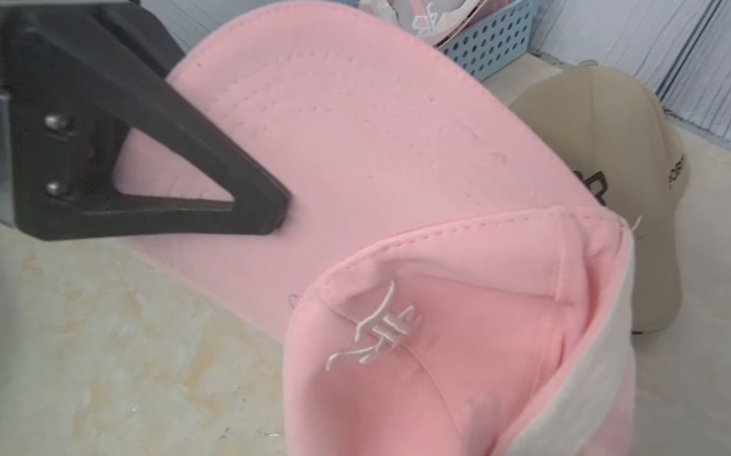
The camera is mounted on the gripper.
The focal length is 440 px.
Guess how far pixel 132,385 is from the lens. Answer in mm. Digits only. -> 393
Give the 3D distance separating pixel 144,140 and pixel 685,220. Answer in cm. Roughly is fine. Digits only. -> 43
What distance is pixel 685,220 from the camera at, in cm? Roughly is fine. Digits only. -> 37
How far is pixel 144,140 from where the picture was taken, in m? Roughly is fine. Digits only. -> 0.15
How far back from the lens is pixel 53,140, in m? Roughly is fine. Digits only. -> 0.14
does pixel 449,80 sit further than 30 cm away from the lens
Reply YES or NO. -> NO
